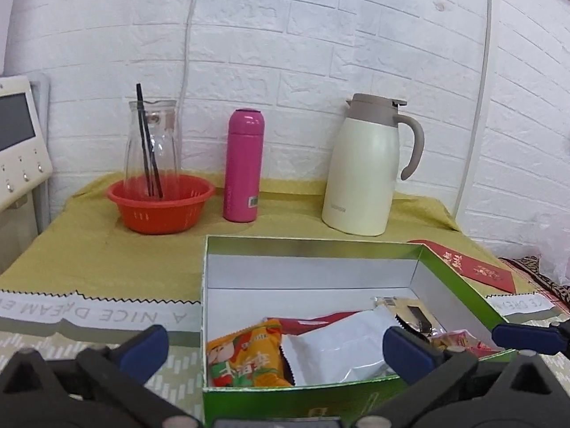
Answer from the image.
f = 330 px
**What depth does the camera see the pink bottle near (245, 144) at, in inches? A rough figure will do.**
approximately 21 in

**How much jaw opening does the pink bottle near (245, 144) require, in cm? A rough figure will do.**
approximately 6 cm

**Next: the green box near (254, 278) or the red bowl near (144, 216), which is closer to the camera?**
the green box

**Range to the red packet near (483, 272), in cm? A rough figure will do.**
approximately 51 cm

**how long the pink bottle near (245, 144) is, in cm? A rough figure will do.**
approximately 20 cm

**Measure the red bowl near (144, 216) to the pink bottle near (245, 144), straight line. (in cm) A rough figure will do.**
approximately 20 cm

